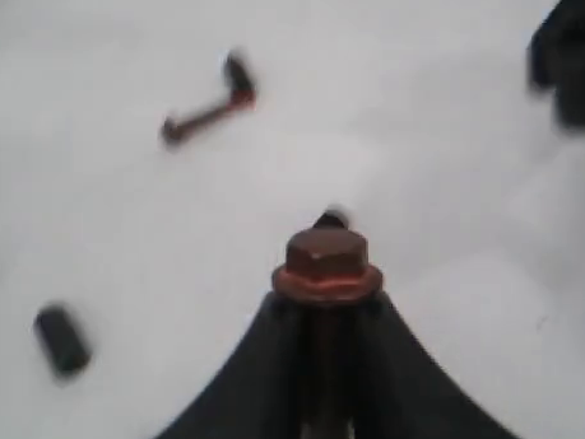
> Estimate depth: the point at 583,48. Answer in millimetres. No need to be exact.
216 mm
> Distance from camera: which is greater, the point at 523,309 or the point at 171,218?
The point at 171,218
> In this picture, how far from the camera is the point at 232,96 in millimetres? No need to be exact.
529 mm
> Tell me the depth offset from the point at 111,341 to the point at 221,149. Answer in millimetres. No need to be exact.
113 mm
> Estimate the distance that separates the point at 221,149 and the point at 583,48. Answer in millimetres. No need to be exact.
313 mm
> For this image, determine the depth of the point at 332,37. Answer in millimetres. No need to be exact.
596 mm
